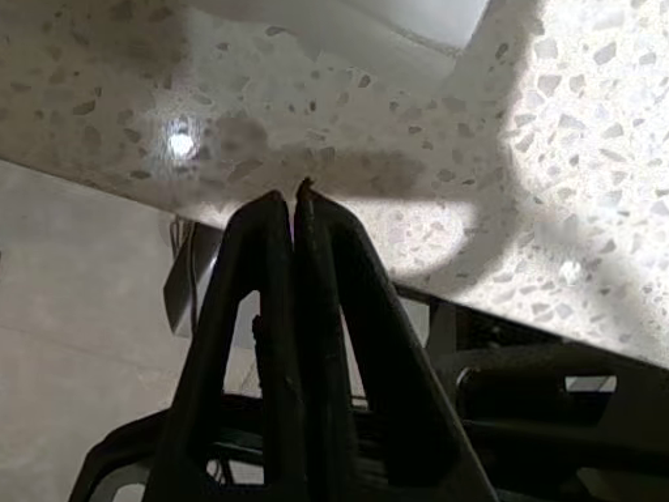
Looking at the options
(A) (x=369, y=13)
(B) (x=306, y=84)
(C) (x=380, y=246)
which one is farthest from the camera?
(C) (x=380, y=246)

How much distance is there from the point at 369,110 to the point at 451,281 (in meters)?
0.048

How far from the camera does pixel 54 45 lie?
0.147 meters

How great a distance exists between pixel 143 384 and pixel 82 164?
1.375 meters

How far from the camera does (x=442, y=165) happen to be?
0.557 ft

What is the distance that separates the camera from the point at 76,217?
1231 millimetres

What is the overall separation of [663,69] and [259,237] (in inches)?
3.33

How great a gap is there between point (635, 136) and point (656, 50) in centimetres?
1.8

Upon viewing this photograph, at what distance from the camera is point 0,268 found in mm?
1281

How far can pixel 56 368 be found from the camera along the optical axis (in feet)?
4.707

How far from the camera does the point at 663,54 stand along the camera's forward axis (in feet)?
0.519

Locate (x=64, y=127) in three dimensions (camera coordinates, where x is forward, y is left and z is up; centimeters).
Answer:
(15.7, 5.2, 2.4)

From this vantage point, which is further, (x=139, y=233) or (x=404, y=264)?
(x=139, y=233)

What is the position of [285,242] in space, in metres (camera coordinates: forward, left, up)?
(0.121, 0.007, 0.001)

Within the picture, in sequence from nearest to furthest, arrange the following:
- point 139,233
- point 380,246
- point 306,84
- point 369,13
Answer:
point 369,13 < point 306,84 < point 380,246 < point 139,233

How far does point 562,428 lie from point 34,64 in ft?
0.802

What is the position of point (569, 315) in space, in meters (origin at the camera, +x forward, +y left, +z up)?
(0.199, -0.052, -0.015)

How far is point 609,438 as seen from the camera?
330 millimetres

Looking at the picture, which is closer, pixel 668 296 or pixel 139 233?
pixel 668 296

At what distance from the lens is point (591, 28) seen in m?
0.154

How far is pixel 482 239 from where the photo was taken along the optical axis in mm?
183

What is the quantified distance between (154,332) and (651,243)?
1.265 metres

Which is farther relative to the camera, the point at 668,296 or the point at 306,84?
the point at 668,296
